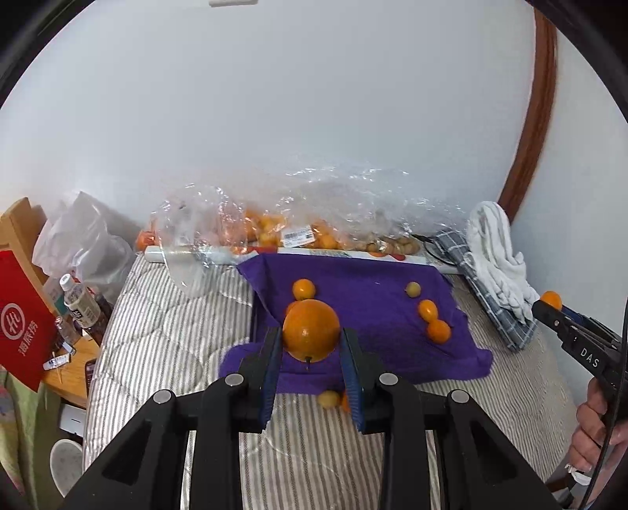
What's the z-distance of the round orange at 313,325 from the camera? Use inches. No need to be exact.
4 inches
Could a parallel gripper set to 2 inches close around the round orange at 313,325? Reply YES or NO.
YES
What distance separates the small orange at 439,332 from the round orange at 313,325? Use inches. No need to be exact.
11 inches
